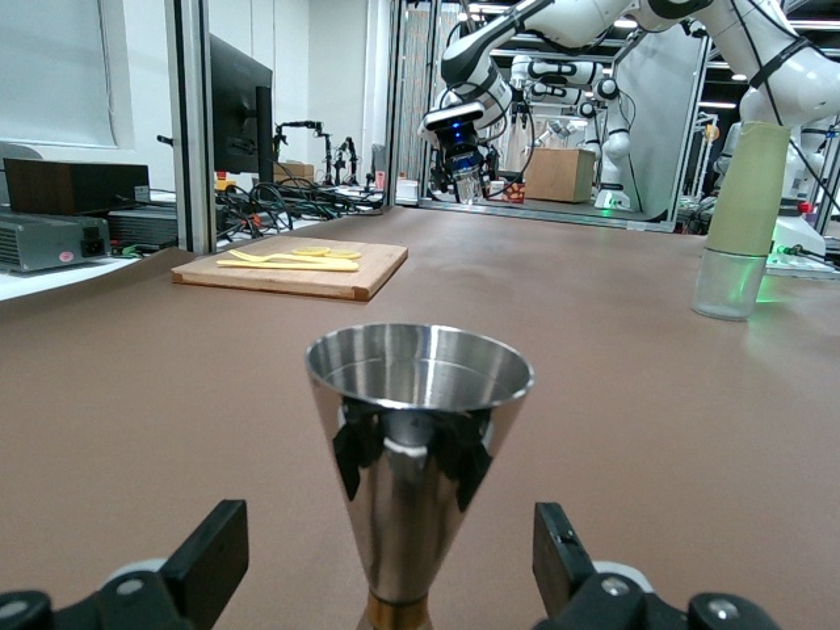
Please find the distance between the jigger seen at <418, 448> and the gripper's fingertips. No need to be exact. 8 centimeters
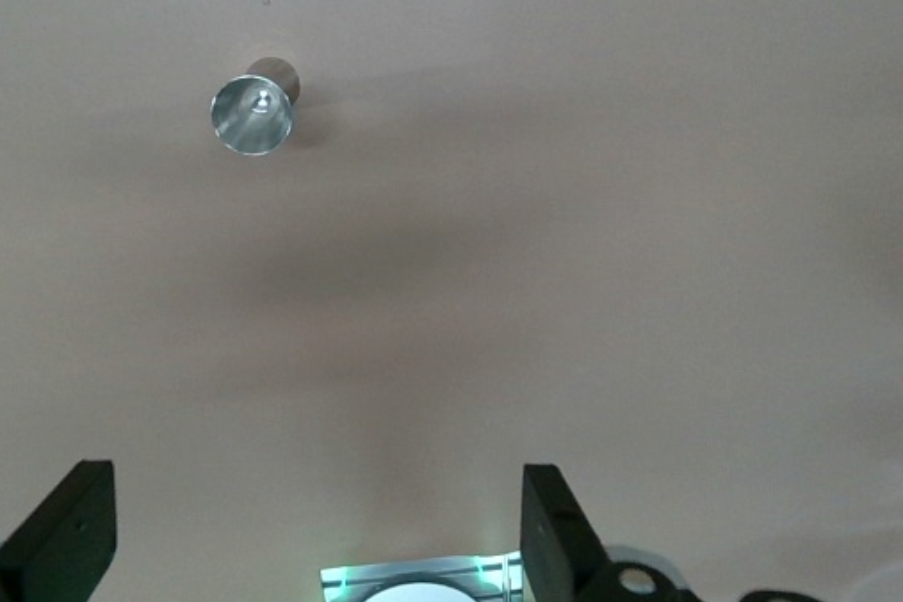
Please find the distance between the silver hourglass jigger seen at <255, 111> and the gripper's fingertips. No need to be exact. 28 centimeters
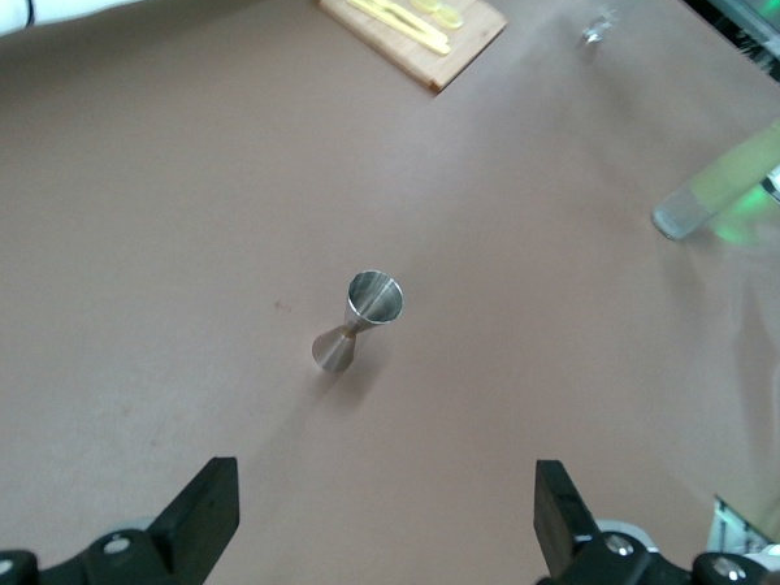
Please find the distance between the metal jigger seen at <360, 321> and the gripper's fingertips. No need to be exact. 23 centimeters
